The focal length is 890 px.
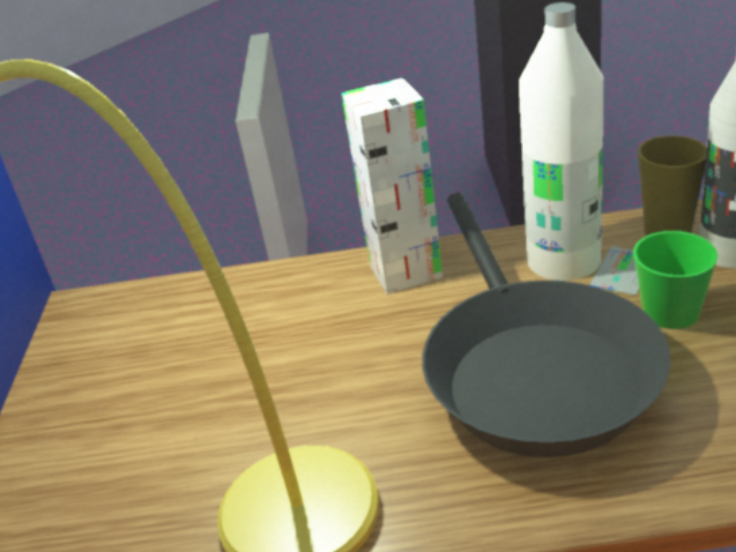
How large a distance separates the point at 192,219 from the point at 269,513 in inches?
11.64

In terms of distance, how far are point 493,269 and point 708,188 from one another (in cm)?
25.9

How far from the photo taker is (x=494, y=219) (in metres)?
2.576

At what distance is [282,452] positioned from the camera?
2.453 ft

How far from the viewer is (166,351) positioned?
102.2cm

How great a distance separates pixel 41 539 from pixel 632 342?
0.594 meters

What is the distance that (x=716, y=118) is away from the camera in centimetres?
92.2

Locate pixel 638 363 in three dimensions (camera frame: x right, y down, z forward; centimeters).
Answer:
(27.2, 8.8, 88.2)

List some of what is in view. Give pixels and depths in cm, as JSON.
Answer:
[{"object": "box", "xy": [395, 184], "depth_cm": 97.7}, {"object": "cup", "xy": [670, 184], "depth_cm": 99.9}, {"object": "pan", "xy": [542, 359], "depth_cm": 91.6}]

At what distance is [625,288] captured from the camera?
999 millimetres

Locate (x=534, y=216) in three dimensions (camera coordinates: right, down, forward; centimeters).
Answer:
(18.9, -6.8, 100.1)

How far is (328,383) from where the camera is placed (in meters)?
0.938

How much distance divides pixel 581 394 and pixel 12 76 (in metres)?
0.578

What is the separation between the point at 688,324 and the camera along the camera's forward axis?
92.8 cm

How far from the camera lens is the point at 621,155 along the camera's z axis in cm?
278.1
